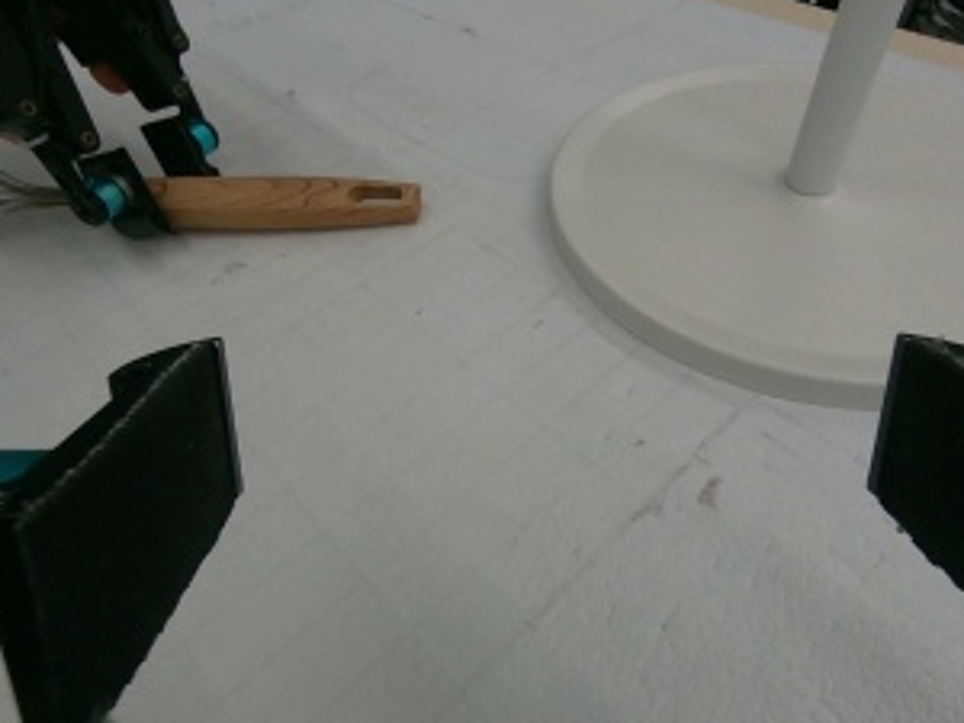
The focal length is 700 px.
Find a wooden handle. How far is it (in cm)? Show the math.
Location: (207, 200)
Edge pixels: (159, 204), (419, 204)
Span in the image = 419 - 159 = 260 px
True span: about 10.8 cm
Depth = focal length * true span / span in the image = 700 * 10.8 / 260 = 29.1 cm
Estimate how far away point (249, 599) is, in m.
0.188
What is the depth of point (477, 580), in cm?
18.7
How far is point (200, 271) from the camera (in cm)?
28.4
